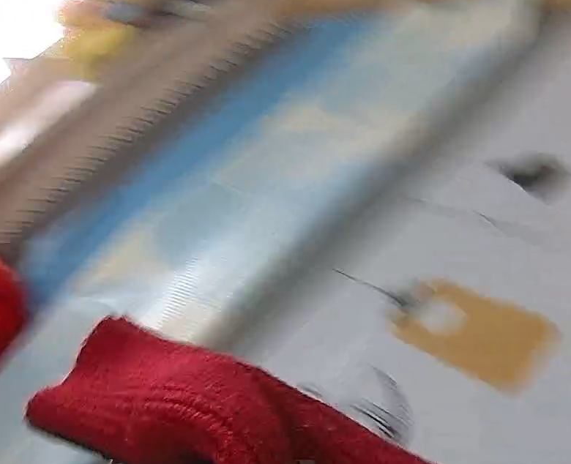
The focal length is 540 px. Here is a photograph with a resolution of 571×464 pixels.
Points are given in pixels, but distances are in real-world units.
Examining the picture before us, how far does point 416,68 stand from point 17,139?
77.9 cm

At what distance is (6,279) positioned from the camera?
613mm

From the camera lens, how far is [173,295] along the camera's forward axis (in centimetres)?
54.0

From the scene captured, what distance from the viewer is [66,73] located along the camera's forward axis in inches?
41.81

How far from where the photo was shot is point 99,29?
1.092 meters

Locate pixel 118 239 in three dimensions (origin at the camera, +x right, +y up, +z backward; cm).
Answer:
(-22.4, -0.6, -71.9)

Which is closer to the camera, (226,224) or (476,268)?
(476,268)

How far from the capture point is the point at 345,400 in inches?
13.94

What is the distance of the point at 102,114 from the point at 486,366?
3.101 ft

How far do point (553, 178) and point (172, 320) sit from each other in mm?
367

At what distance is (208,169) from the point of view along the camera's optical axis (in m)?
0.754

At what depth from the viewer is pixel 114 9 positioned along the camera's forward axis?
43.71 inches

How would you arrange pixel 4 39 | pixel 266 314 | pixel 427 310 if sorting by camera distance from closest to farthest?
pixel 427 310, pixel 266 314, pixel 4 39

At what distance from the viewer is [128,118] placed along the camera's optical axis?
1090mm

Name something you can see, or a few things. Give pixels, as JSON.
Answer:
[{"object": "bunched red sleeve", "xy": [194, 408]}]

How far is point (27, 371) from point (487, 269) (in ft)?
1.628

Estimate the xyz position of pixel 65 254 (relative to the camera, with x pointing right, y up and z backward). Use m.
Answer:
(-0.330, -0.025, -0.784)

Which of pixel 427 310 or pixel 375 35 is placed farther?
pixel 375 35
